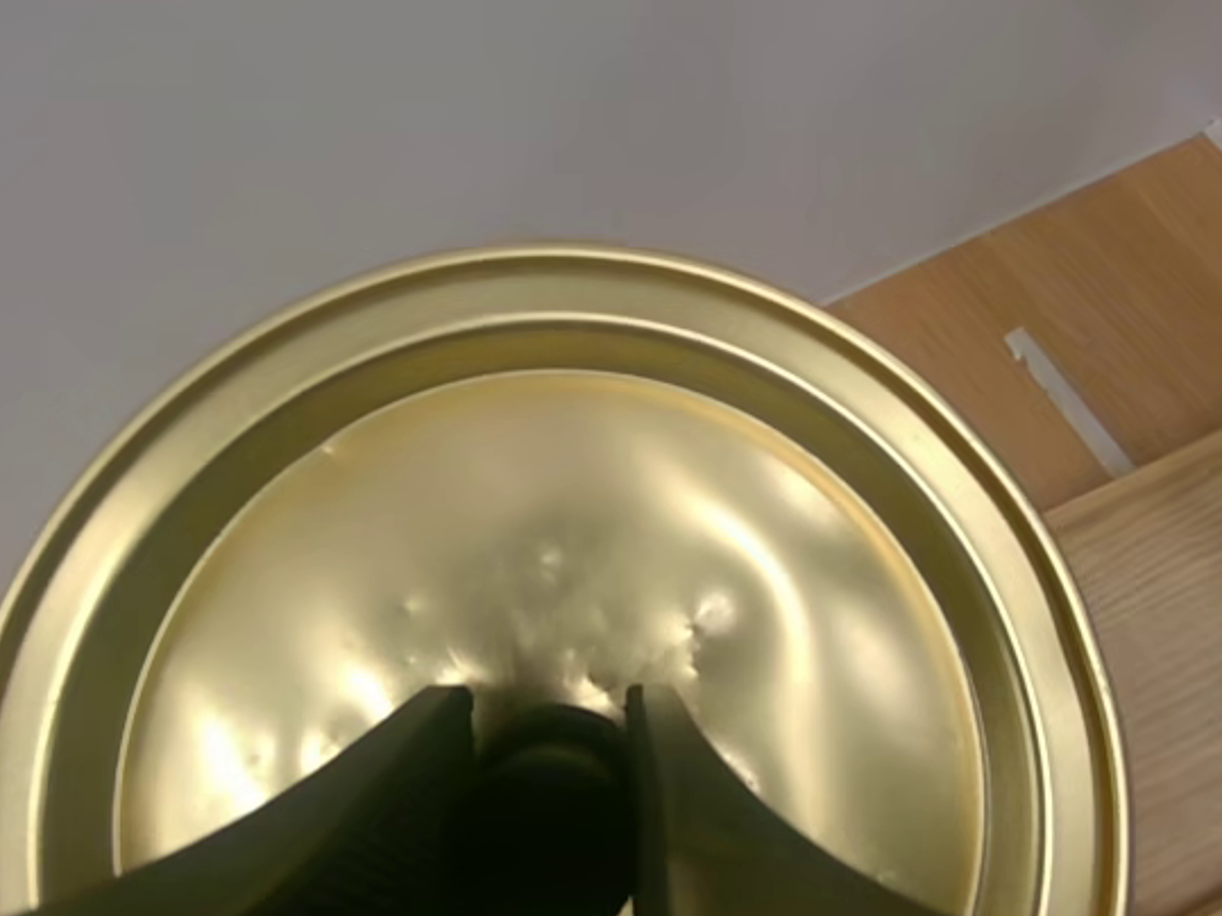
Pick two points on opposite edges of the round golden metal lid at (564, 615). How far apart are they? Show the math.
True size ≈ 15.9 cm
Edge pixels: (27, 562), (1098, 669)
Size in the image = √((1098 − 27)² + (669 − 562)²) = 1076 px
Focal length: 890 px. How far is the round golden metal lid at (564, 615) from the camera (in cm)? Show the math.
Distance from the camera = focal length × true size ÷ size in the image = 890 × 15.9 ÷ 1076 = 13.2 cm
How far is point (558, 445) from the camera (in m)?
0.145
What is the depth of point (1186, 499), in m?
0.379
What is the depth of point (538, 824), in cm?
11.3
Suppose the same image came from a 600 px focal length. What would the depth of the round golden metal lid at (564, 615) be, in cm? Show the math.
Distance from the camera = focal length × true size ÷ size in the image = 600 × 15.9 ÷ 1076 = 8.9 cm
